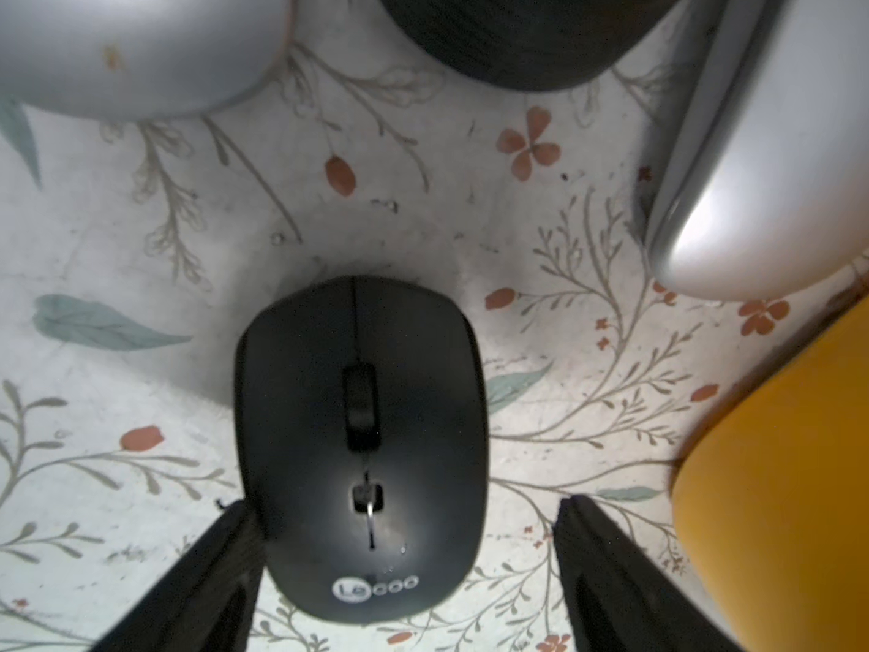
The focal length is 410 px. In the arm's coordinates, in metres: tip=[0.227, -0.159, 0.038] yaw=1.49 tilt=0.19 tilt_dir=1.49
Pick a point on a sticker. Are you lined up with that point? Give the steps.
Sticker: at (351, 589)
Where the gripper would land: (404, 516)
Offset right in the picture ≈ -0.013 m
Offset up in the picture ≈ -0.006 m
Picture right, in the arm's axes = (cos(yaw), sin(yaw)) = (cos(1.49), sin(1.49)) = (0.081, 0.997)
Picture up, in the arm's axes = (-sin(yaw), cos(yaw)) = (-0.997, 0.081)
Move = offset right × picture right + offset up × picture up = -0.013 × (0.081, 0.997) + (-0.006) × (-0.997, 0.081) = (0.005, -0.013) m
New position = tip + move = (0.227, -0.159) + (0.005, -0.013) = (0.232, -0.172) m
Distance to move = √(0.005² + (-0.013)²) = 0.014 m
Lined up (within 0.02 m)? 0.014 < 0.02, so yes
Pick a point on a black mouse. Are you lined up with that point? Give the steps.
Black mouse: at (359, 380)
Where the gripper would land: (404, 516)
Offset right in the picture ≈ -0.008 m
Offset up in the picture ≈ 0.035 m
Picture right, in the arm's axes = (cos(yaw), sin(yaw)) = (cos(1.49), sin(1.49)) = (0.081, 0.997)
Picture up, in the arm's axes = (-sin(yaw), cos(yaw)) = (-0.997, 0.081)
Move = offset right × picture right + offset up × picture up = -0.008 × (0.081, 0.997) + 0.035 × (-0.997, 0.081) = (-0.036, -0.005) m
New position = tip + move = (0.227, -0.159) + (-0.036, -0.005) = (0.191, -0.164) m
Distance to move = √((-0.036)² + (-0.005)²) = 0.036 m
Lined up (within 0.02 m)? 0.036 ≥ 0.02, so no
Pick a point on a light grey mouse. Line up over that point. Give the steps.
Light grey mouse: at (110, 17)
Where the gripper would land: (404, 516)
Offset right in the picture ≈ -0.039 m
Offset up in the picture ≈ 0.093 m
Picture right, in the arm's axes = (cos(yaw), sin(yaw)) = (cos(1.49), sin(1.49)) = (0.081, 0.997)
Picture up, in the arm's axes = (-sin(yaw), cos(yaw)) = (-0.997, 0.081)
Move = offset right × picture right + offset up × picture up = -0.039 × (0.081, 0.997) + 0.093 × (-0.997, 0.081) = (-0.096, -0.031) m
New position = tip + move = (0.227, -0.159) + (-0.096, -0.031) = (0.131, -0.190) m
Distance to move = √((-0.096)² + (-0.031)²) = 0.101 m
Lined up to begin with (within 0.02 m)? 0.101 ≥ 0.02, so no
